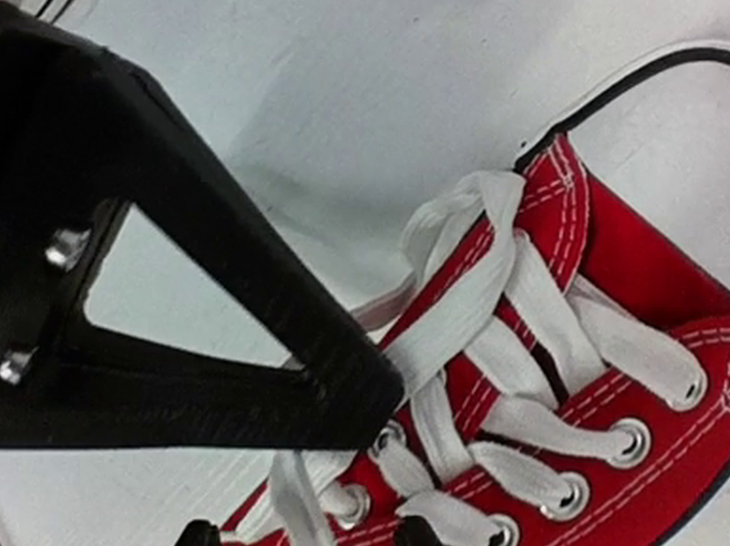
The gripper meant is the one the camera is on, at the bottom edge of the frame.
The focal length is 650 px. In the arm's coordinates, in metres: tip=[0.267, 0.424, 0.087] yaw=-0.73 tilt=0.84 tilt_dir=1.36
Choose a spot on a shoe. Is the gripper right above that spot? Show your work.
Shoe: pixel (645, 325)
Spot straight below the gripper: (408, 498)
Gap right in the image ≈ 0.049 m
Gap up in the image ≈ 0.033 m
Image right, in the arm's axes = (cos(yaw), sin(yaw)) = (cos(-0.73), sin(-0.73)) = (0.745, -0.667)
Image up, in the arm's axes = (-sin(yaw), cos(yaw)) = (0.667, 0.745)
Move = gap right × image right + gap up × image up = 0.049 × (0.745, -0.667) + 0.033 × (0.667, 0.745) = (0.059, -0.008) m
Target = tip + move = (0.267, 0.424) + (0.059, -0.008) = (0.326, 0.416) m
Distance to move = √(0.059² + (-0.008)²) = 0.060 m
Lined up (within 0.02 m)? 0.060 ≥ 0.02, so no
